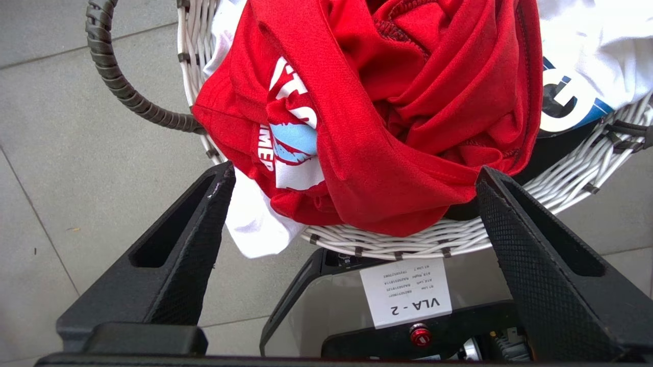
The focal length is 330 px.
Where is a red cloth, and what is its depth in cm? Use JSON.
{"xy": [398, 117], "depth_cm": 19.8}
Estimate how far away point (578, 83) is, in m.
0.241
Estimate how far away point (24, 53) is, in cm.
57.2
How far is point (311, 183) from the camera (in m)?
0.211
